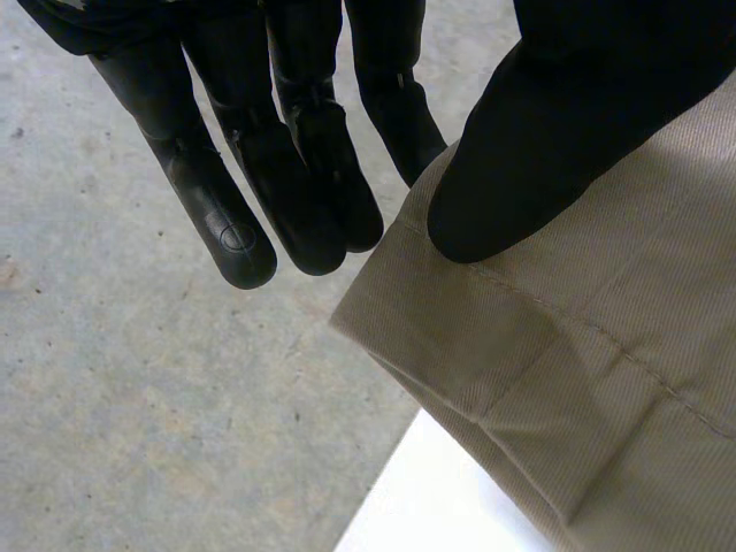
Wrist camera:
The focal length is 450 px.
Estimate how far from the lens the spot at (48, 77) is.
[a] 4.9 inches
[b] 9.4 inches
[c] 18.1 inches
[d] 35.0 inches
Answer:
c
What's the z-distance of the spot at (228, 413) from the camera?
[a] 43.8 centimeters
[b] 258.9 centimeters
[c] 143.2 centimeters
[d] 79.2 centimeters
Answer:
a
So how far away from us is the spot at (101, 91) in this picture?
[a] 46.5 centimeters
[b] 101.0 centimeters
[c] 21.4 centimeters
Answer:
a
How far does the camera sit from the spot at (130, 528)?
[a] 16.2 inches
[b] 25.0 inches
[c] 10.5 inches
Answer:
a
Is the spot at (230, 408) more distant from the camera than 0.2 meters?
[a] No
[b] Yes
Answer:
b
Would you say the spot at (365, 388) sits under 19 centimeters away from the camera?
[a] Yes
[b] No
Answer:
b
